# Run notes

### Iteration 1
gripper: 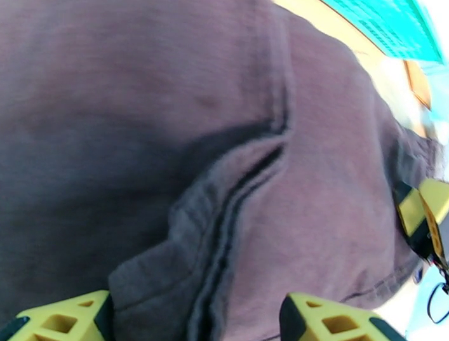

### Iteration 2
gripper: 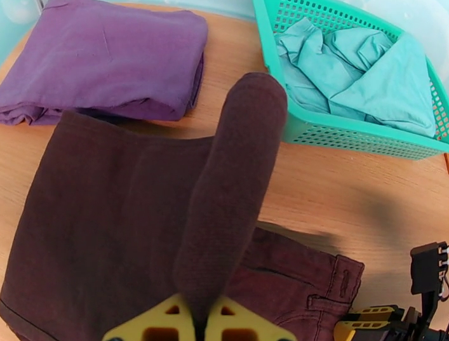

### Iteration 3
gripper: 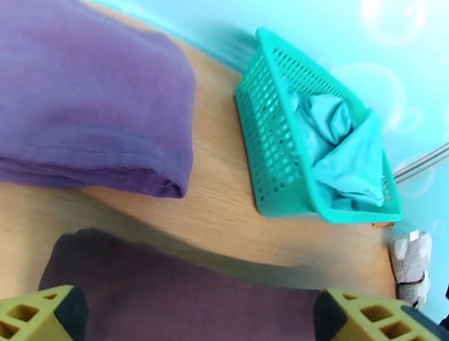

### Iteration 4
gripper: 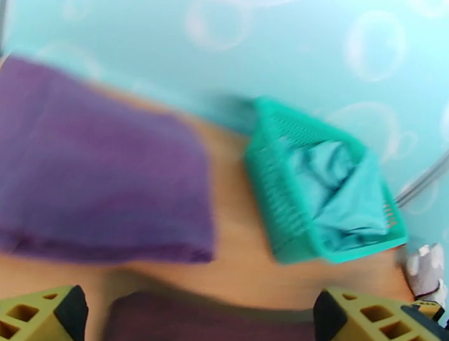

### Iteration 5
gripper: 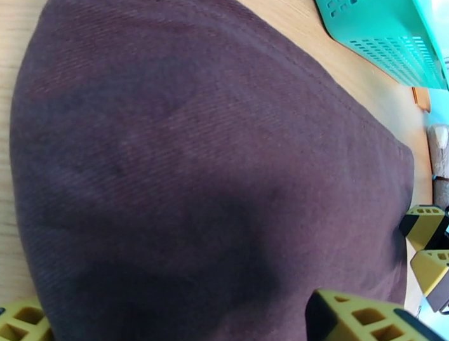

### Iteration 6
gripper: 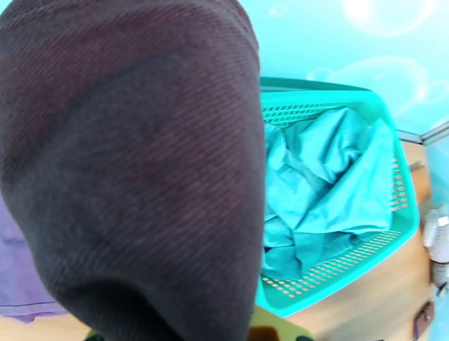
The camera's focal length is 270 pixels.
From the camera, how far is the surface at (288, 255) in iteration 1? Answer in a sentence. The surface at (288, 255) in iteration 1 appears at a camera distance of 14.8cm.
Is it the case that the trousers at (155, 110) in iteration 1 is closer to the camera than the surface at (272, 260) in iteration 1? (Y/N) Y.
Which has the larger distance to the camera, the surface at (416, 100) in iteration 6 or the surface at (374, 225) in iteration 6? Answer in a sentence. Looking at the surface at (416, 100) in iteration 6 and the surface at (374, 225) in iteration 6, the one further back is the surface at (416, 100) in iteration 6.
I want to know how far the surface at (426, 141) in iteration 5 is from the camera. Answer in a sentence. Looking through the camera, the surface at (426, 141) in iteration 5 is about 45.3cm away.
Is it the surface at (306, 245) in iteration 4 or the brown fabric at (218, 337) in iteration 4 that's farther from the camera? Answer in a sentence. Checking the surface at (306, 245) in iteration 4 against the brown fabric at (218, 337) in iteration 4, the farther from the camera turns out to be the surface at (306, 245) in iteration 4.
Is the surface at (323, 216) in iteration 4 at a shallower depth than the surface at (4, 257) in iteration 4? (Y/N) N.
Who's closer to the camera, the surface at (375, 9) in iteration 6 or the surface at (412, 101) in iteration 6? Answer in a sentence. Depth-wise, of the surface at (375, 9) in iteration 6 and the surface at (412, 101) in iteration 6, the nearer is the surface at (375, 9) in iteration 6.
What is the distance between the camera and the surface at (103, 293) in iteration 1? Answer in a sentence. The surface at (103, 293) in iteration 1 appears at a camera distance of 8.0cm.
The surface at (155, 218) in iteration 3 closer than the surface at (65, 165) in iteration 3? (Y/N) N.
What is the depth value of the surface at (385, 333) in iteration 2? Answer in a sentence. The surface at (385, 333) in iteration 2 has a depth from the camera of 16.6cm.
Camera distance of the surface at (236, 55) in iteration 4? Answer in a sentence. From the look of it, the surface at (236, 55) in iteration 4 is 42.6cm from the camera.
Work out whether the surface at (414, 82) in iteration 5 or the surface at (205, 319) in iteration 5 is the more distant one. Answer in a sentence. Between the surface at (414, 82) in iteration 5 and the surface at (205, 319) in iteration 5, the object deeper in the scene is the surface at (414, 82) in iteration 5.
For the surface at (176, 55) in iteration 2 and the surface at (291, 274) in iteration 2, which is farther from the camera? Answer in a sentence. Between the surface at (291, 274) in iteration 2 and the surface at (176, 55) in iteration 2, the one that lies farther from the camera is the surface at (176, 55) in iteration 2.
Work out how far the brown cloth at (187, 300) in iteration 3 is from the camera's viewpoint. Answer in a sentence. Seen from the camera, the brown cloth at (187, 300) in iteration 3 lies at a depth of 18.2cm.
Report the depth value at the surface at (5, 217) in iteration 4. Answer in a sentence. The depth of the surface at (5, 217) in iteration 4 is 16.8cm.
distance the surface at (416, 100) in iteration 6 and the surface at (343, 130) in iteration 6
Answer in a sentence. From the surface at (416, 100) in iteration 6 to the surface at (343, 130) in iteration 6 it is 28.9cm.
